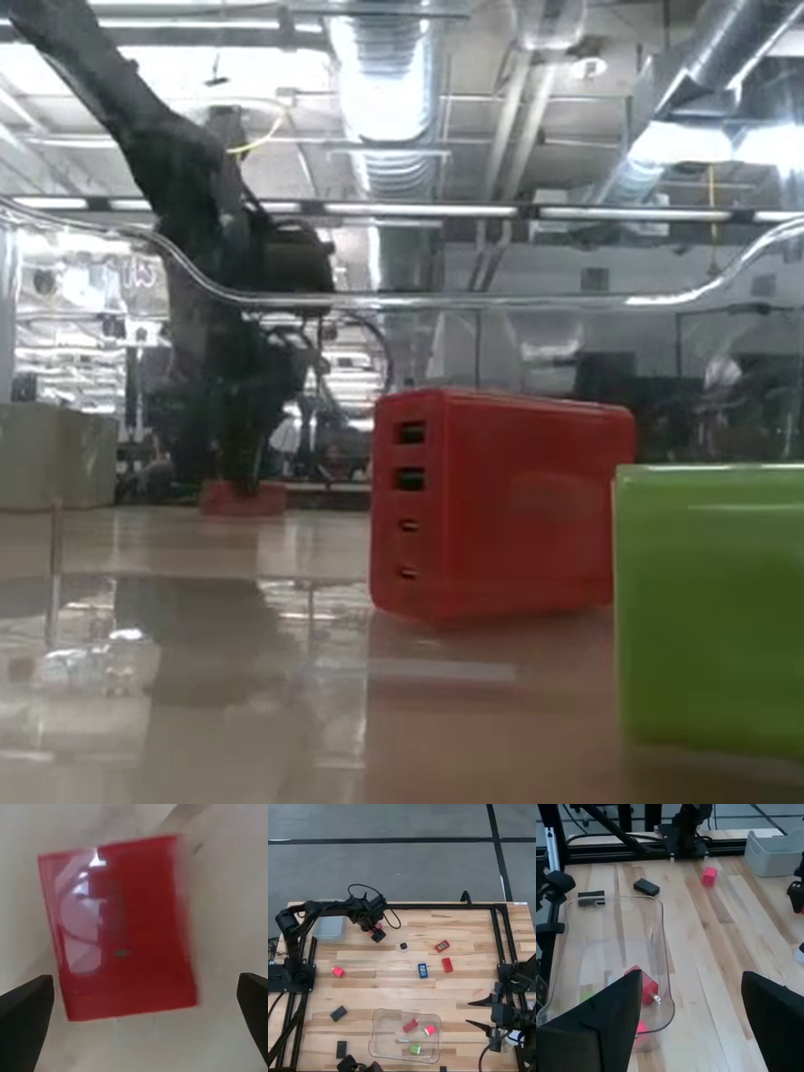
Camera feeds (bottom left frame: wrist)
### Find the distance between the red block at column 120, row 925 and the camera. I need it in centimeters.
9.4 centimeters or so.

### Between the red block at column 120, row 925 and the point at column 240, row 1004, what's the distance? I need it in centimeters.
5.4 centimeters

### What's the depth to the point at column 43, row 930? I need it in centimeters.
Its depth is about 11.5 centimeters.

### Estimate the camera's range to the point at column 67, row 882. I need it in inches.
Roughly 3.6 inches from the viewpoint.

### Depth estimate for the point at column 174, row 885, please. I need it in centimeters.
9.5 centimeters, roughly.

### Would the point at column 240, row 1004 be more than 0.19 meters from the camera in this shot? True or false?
false

